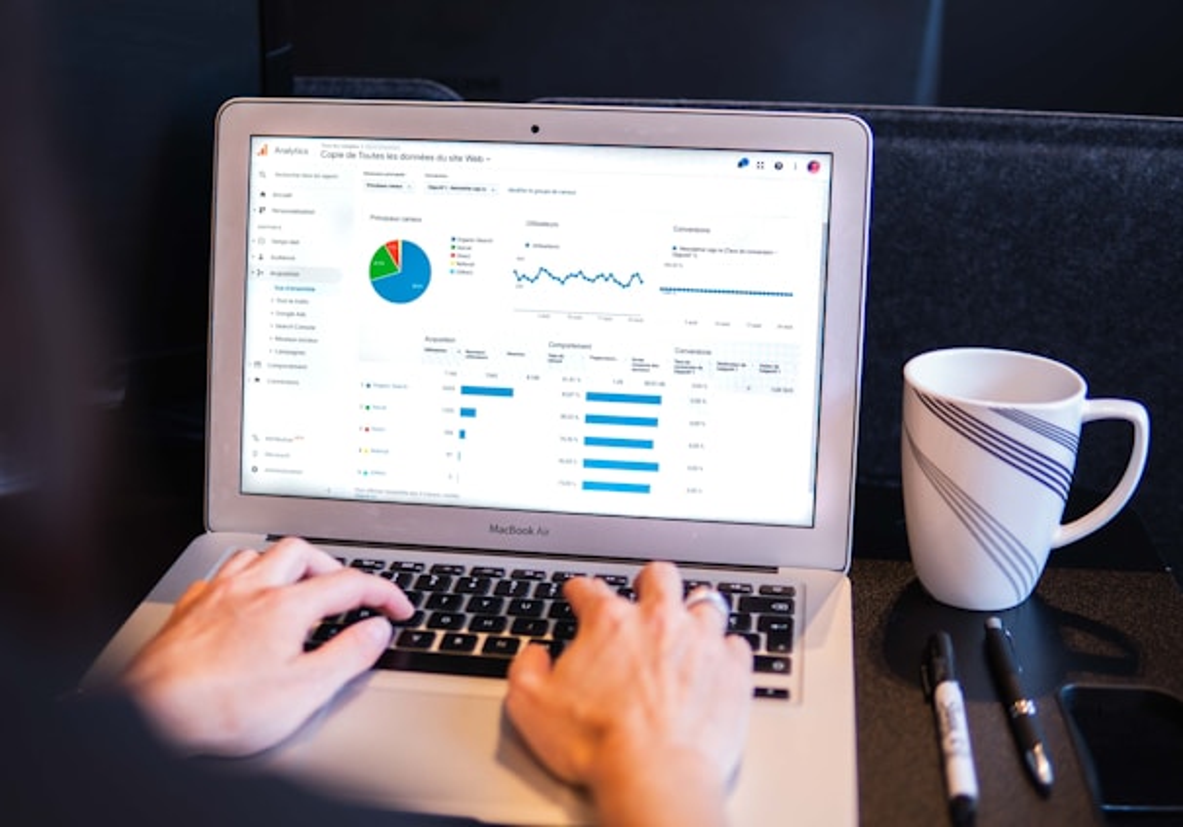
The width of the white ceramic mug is 4 inches.
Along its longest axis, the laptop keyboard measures 9 inches.
